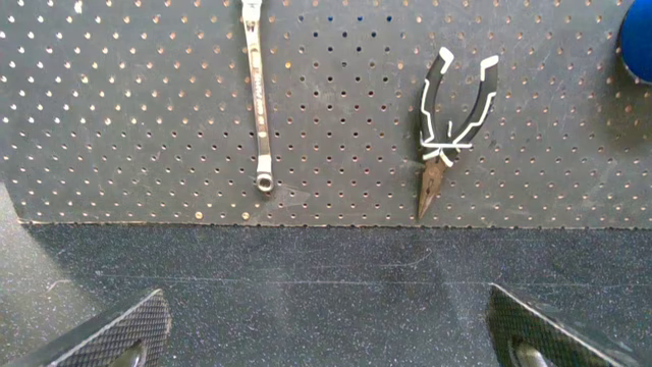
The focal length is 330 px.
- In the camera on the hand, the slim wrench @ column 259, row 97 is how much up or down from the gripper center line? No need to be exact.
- 1cm up.
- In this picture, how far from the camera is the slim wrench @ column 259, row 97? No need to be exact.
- Around 31cm.
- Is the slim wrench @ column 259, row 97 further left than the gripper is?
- Yes.
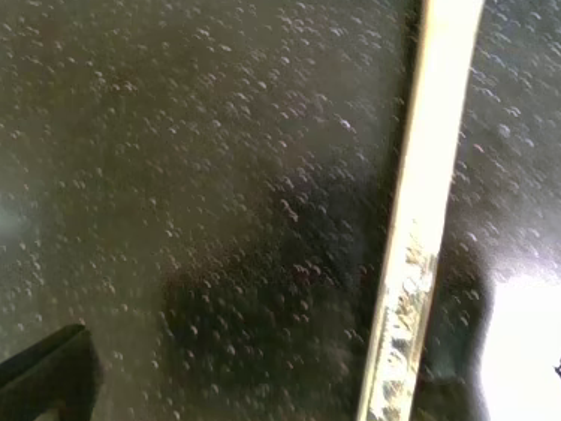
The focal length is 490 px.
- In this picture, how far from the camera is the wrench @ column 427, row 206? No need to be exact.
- Around 12cm.
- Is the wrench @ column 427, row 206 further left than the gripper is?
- No.
